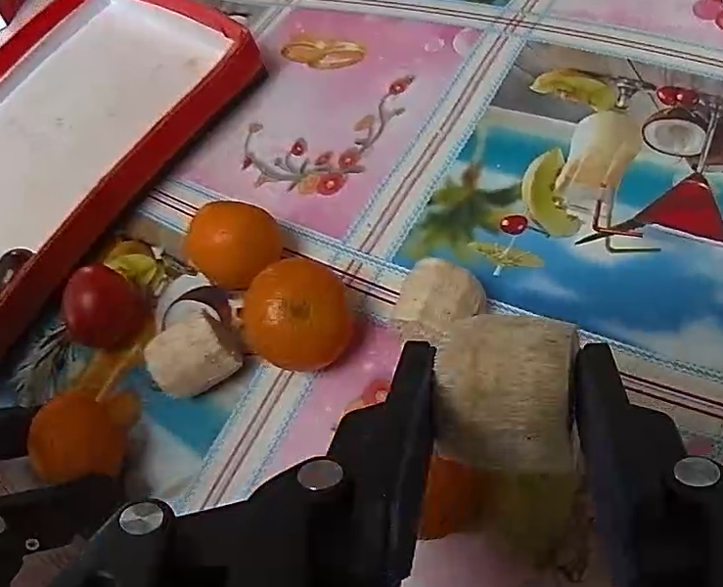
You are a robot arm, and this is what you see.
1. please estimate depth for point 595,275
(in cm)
18.5 centimetres, roughly.
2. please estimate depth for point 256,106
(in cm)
28.3 centimetres, roughly.
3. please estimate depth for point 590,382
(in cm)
10.0 centimetres, roughly.
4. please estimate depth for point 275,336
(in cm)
18.2 centimetres, roughly.
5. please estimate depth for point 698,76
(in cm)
20.9 centimetres, roughly.
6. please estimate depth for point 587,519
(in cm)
15.0 centimetres, roughly.
